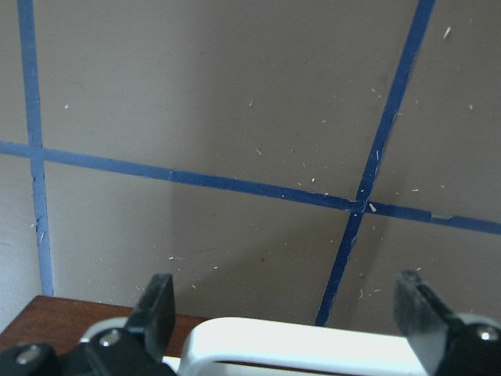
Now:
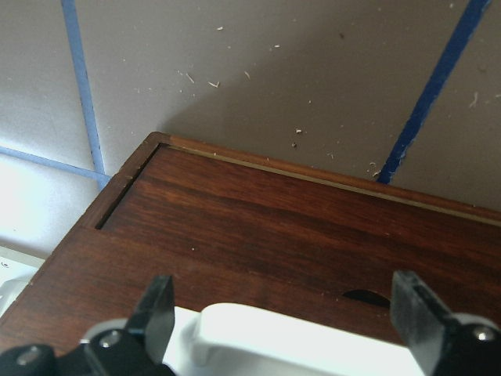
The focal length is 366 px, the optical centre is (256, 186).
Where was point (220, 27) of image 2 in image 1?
[171, 257]
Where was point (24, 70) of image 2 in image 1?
out of view
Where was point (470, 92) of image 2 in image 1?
[357, 290]
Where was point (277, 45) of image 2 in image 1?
[216, 267]
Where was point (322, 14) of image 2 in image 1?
[247, 247]
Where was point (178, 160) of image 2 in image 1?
hidden
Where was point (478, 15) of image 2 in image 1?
[350, 245]
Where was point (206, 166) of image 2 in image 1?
hidden
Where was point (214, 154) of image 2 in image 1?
hidden
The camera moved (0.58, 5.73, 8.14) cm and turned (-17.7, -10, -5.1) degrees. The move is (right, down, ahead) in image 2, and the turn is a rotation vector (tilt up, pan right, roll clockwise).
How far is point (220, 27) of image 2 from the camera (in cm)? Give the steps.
Match in image 1: (171, 257)
Lens distortion: small
With the camera's turn undone = (171, 257) rotated by (17.7, 10, 5.1) degrees = (236, 138)
Parallax in y = 138 - 27 = 111 px
Pixels from centre = 138 - 186 = -48 px
Depth = (focal length · move down - pixels from centre · move ahead) / parallax = (366 · 5.73 - (-48) · 8.14) / 111 = (2097.18 - (-390.72)) / 111 = 2487.9 / 111 = 22.4 cm
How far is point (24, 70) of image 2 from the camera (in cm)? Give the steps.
Match in image 1: out of view, so can't triangulate
Depth by eye ≈ 28.4 cm
